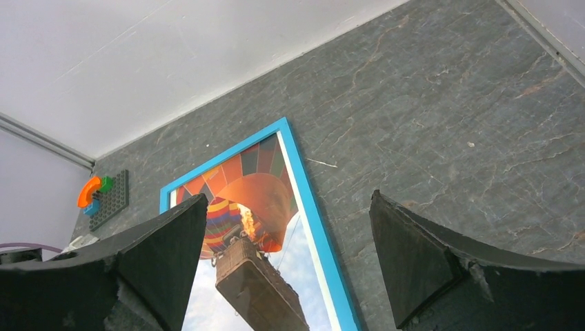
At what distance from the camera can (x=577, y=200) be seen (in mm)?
336

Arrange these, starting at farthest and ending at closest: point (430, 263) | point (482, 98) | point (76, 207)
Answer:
point (76, 207) > point (482, 98) > point (430, 263)

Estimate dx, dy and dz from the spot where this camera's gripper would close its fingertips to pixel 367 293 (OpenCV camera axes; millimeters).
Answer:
(102, 151, 242)

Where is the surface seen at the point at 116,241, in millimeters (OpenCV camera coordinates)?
(-51, 22, 87)

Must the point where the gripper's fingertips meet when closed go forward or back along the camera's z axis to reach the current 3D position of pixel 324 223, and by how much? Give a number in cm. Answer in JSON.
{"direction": "forward", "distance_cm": 31.0}

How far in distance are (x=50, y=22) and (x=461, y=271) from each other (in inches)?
33.27

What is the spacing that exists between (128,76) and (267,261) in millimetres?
590

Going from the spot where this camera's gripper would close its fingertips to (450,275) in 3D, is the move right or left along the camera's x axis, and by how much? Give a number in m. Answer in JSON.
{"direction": "right", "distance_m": 0.042}

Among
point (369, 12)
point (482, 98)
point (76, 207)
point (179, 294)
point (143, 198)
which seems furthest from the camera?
point (76, 207)

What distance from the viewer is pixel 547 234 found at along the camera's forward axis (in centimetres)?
33.4

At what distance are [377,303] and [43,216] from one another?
0.917 meters

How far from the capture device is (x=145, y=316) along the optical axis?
86 mm

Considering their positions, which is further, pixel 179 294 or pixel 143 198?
pixel 143 198

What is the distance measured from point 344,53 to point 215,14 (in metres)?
0.291

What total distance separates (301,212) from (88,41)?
0.615 m

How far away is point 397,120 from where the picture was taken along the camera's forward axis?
49.6cm

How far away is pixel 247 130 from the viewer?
0.664 metres

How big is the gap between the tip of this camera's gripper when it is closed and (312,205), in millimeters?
332

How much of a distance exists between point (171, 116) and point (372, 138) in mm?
592

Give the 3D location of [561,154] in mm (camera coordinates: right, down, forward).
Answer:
(333, -15, 364)

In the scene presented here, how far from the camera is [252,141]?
626 millimetres

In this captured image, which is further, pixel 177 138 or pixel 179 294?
pixel 177 138

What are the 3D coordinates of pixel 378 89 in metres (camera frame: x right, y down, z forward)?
(0.161, -0.142, 0.548)

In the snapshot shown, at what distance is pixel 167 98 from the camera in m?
0.808

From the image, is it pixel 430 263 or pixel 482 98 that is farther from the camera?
pixel 482 98

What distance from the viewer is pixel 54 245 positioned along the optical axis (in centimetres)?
82.5

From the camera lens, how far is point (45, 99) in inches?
30.45
